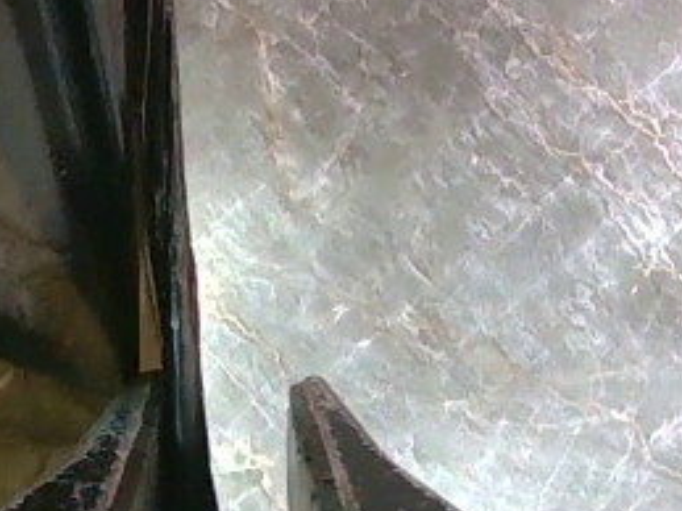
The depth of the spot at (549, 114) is 296 mm.
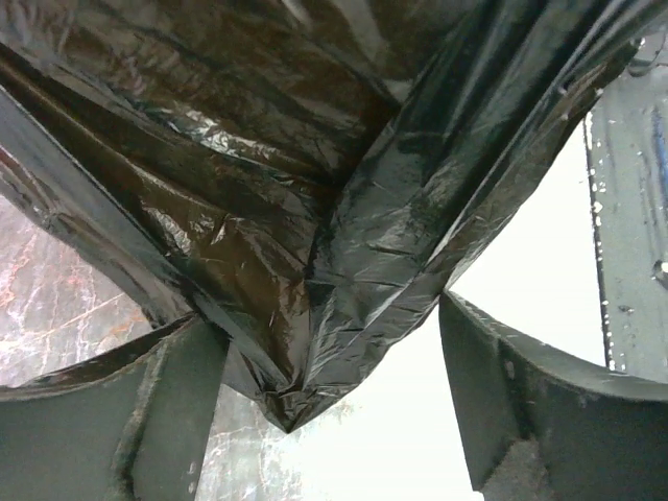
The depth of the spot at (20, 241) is 259 mm.
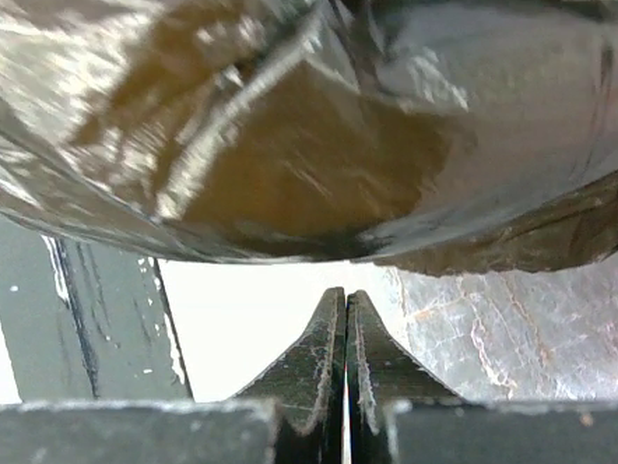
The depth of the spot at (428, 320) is 314 mm.
